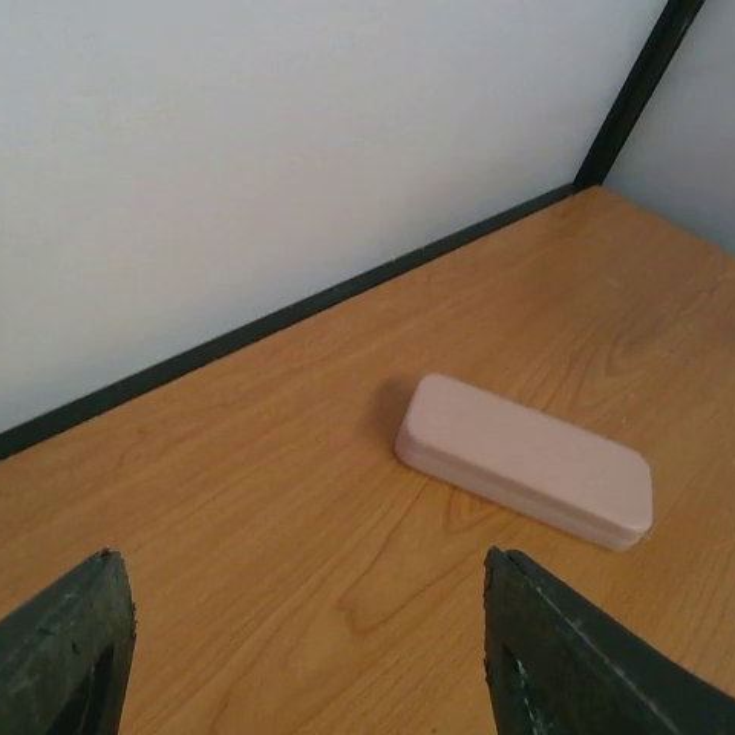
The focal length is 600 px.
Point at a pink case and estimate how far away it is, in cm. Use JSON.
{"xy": [503, 450], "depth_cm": 38.6}
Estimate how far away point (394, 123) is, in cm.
48.1
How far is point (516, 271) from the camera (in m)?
0.604
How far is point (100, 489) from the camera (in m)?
0.354
